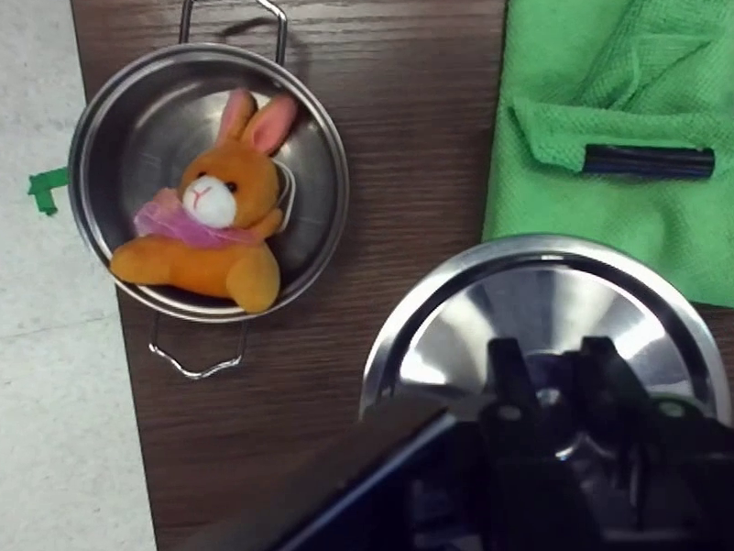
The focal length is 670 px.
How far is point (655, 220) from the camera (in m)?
0.261
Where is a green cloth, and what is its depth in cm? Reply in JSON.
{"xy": [623, 52], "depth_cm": 25.0}
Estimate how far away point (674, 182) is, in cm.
25.6
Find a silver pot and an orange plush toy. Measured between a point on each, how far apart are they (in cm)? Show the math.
Silver pot: at (147, 128), depth: about 25.9 cm
Orange plush toy: at (200, 252), depth: about 24.9 cm
Difference in the image plane: about 5.4 cm
Depth difference = 25.9 - 24.9 = 1.0 cm
Total distance = sqrt(difference in the image plane^2 + depth difference^2) = sqrt(5.4^2 + 1.0^2) = 5.5 cm
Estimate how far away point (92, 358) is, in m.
1.024
